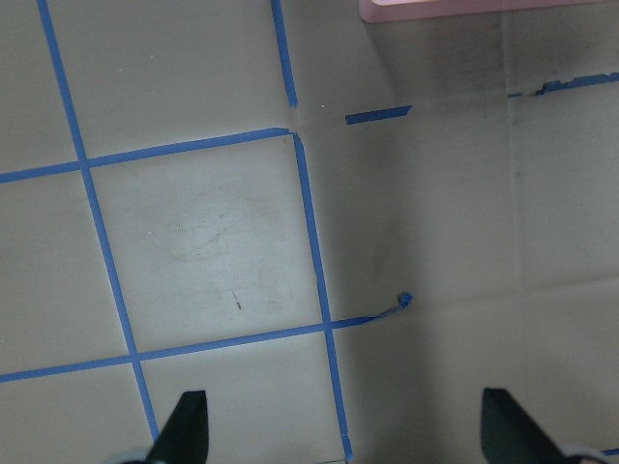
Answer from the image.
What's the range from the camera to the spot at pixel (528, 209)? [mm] 528 millimeters
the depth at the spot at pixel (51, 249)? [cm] 51.9 centimeters
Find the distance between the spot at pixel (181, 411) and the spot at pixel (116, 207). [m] 0.433 meters
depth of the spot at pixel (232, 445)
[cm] 58.2 centimeters
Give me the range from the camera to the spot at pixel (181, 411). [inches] 5.1 inches
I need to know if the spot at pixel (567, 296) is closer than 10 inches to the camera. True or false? false
